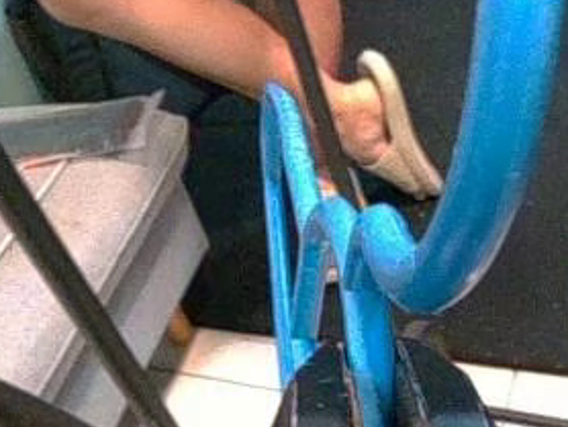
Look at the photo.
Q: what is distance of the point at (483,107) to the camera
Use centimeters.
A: around 6.1 cm
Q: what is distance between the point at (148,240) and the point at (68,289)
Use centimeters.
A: around 50.2 cm
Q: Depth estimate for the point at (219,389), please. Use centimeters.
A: around 106.1 cm
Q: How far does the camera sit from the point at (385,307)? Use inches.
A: around 3.7 in
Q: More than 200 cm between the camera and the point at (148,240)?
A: no
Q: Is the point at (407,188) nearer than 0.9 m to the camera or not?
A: no
